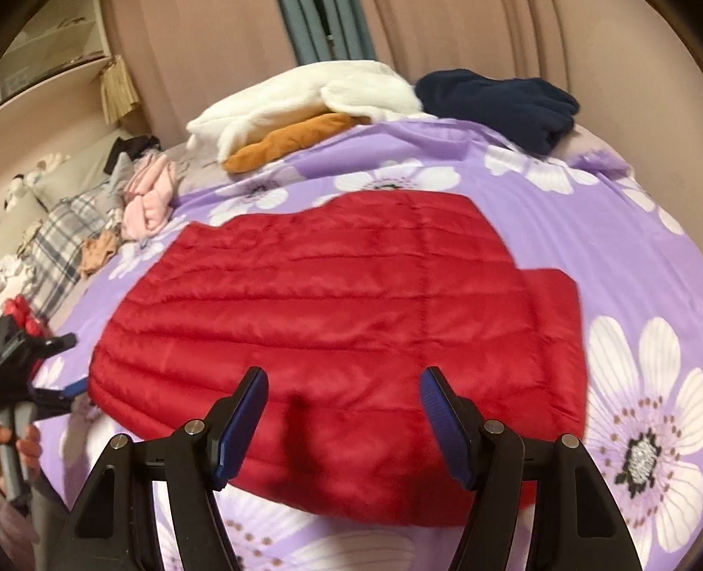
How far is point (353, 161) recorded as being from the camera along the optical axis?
518mm

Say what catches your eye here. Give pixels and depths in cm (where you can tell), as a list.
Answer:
- white fleece garment (311, 100): 52.5 cm
- orange garment (292, 140): 53.5 cm
- plaid cloth (64, 246)
- navy garment (497, 105): 39.2 cm
- purple flowered bedspread (597, 241)
- red quilted puffer jacket (338, 305): 18.3 cm

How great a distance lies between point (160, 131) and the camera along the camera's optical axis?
1.252 meters

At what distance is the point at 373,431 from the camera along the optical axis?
126 mm

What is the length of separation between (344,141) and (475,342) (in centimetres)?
49.1

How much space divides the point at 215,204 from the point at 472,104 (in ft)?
2.081

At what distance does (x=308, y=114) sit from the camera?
0.545 meters

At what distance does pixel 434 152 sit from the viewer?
1.559 ft

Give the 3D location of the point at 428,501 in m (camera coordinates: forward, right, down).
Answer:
(0.100, 0.037, 0.101)

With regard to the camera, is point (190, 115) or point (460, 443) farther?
point (190, 115)

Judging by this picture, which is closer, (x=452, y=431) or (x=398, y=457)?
(x=452, y=431)

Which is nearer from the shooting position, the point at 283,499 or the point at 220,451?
the point at 220,451

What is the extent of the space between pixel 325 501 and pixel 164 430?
4.96 inches

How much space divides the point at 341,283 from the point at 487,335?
0.333 feet

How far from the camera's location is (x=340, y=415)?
0.138 m

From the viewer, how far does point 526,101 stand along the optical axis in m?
0.365

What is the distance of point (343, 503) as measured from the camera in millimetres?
108

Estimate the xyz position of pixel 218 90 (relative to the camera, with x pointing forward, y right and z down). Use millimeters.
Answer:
(1116, -696, -1050)
